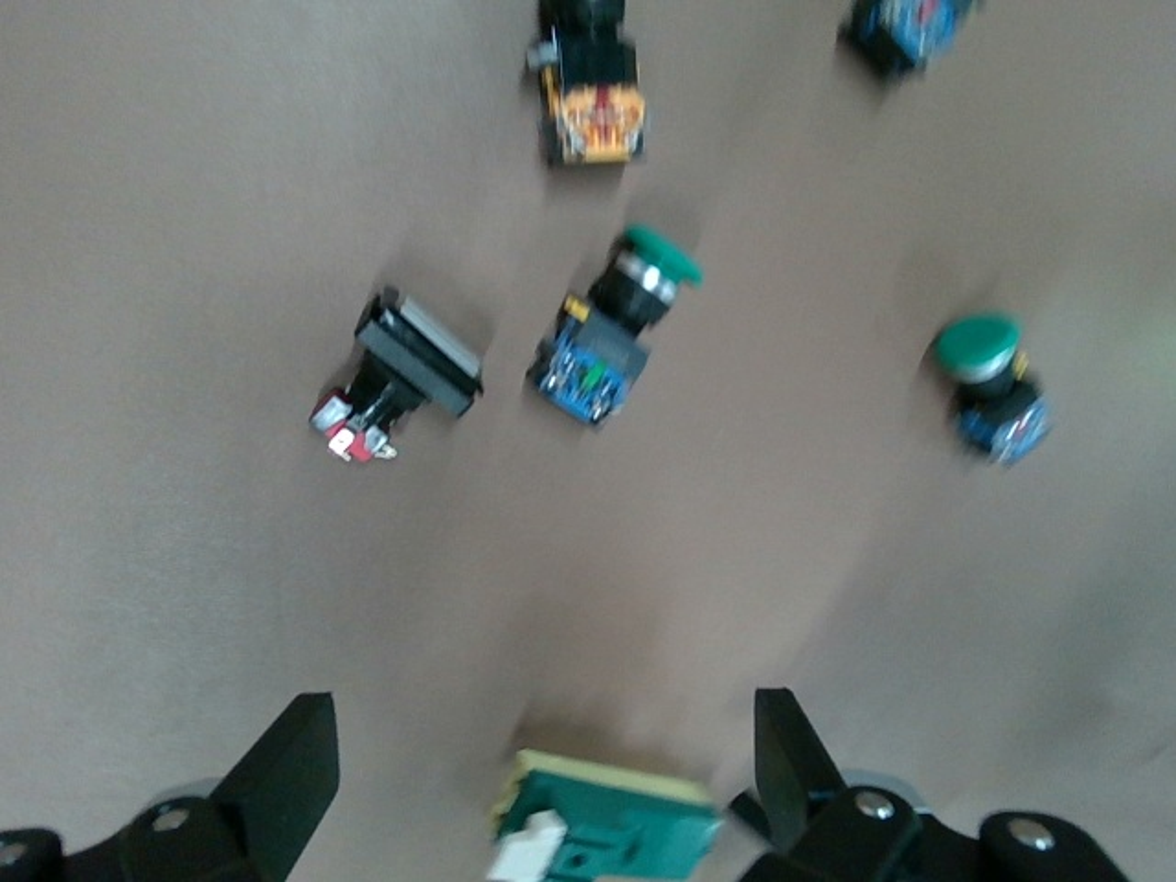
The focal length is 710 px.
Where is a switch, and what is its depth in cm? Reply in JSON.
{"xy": [616, 836], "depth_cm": 34.5}
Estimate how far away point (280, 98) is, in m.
0.247
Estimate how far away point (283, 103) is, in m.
0.248
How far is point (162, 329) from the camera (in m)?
0.258
